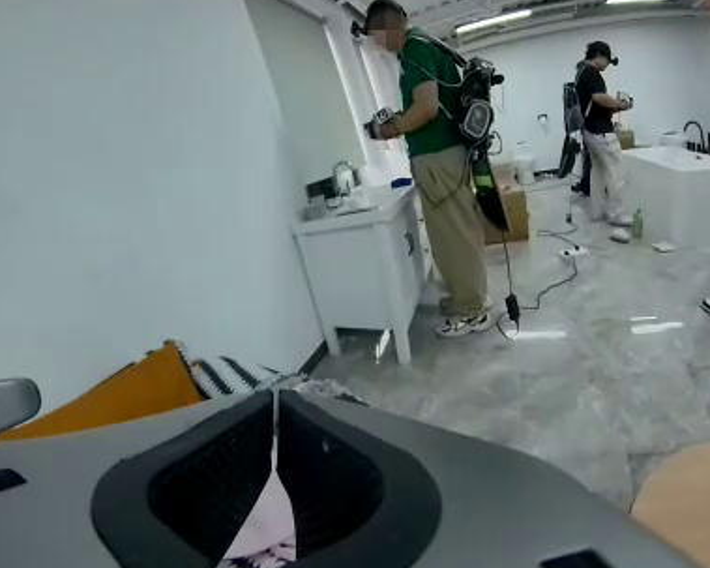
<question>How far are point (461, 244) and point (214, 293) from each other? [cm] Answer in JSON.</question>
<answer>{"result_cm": 114.0}</answer>
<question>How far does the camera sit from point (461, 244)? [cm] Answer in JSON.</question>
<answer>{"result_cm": 138.9}</answer>
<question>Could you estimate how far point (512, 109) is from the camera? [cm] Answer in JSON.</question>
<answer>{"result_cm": 414.4}</answer>
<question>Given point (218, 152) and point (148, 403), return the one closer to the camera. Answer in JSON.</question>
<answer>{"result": "point (148, 403)"}</answer>
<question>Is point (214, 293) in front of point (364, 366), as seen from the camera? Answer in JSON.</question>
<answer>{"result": true}</answer>
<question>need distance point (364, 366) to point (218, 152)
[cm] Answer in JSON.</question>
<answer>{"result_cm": 125.1}</answer>
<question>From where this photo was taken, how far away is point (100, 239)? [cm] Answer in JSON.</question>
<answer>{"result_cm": 57.7}</answer>
